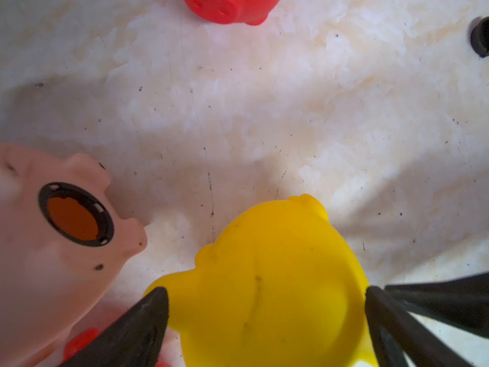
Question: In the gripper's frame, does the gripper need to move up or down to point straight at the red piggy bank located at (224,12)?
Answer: To aim directly at the red piggy bank located at (224,12), the end effector must shift, in its own frame, up.

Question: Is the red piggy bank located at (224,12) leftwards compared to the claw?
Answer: Yes.

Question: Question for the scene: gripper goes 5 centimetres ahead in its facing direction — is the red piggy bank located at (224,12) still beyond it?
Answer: Yes.

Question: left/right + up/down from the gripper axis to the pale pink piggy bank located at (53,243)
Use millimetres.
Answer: Shift 99 millimetres to the left and 20 millimetres up.

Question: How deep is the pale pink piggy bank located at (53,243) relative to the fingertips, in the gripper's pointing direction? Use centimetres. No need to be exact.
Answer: 1 centimetre.

